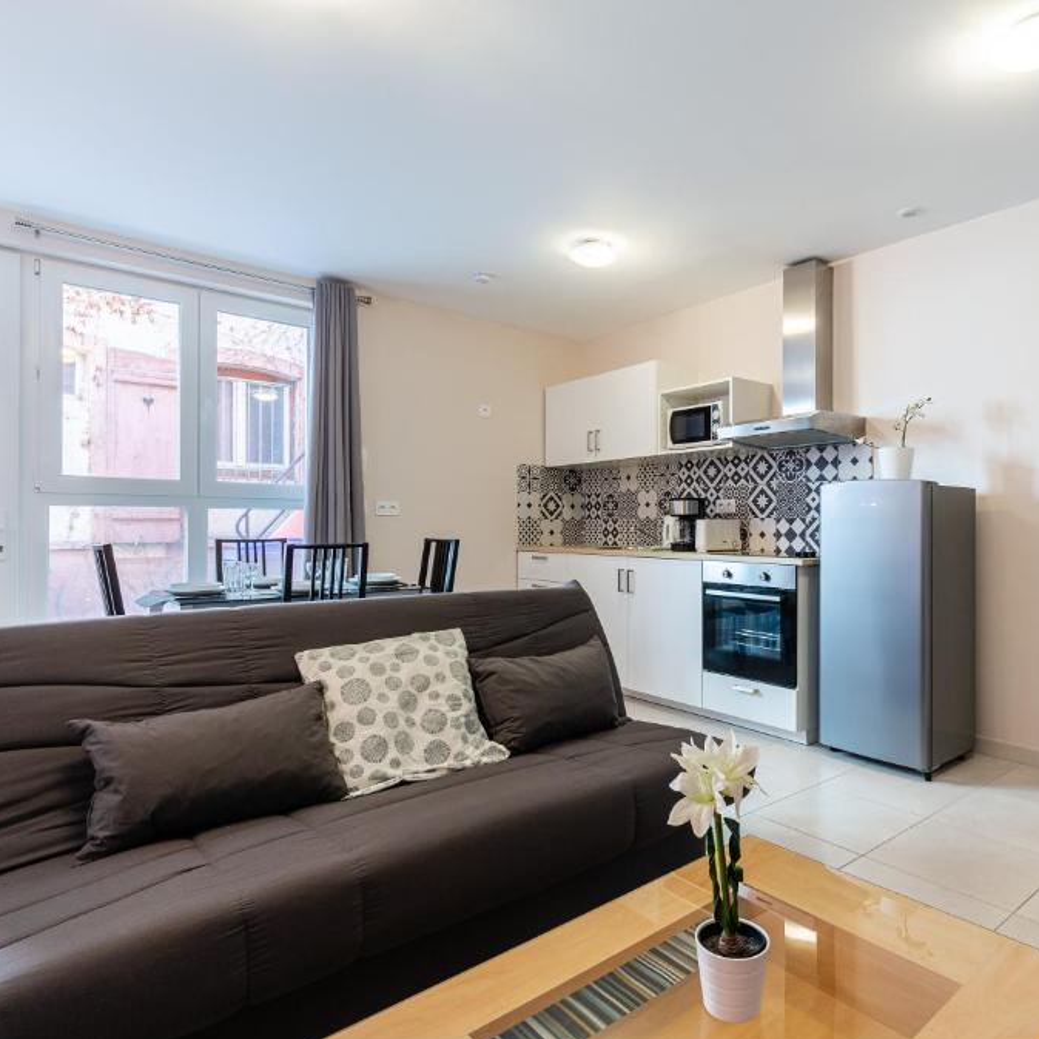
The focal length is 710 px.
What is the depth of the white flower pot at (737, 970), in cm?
109.6
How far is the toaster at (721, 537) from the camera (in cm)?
443.4
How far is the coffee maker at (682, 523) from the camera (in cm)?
468.8
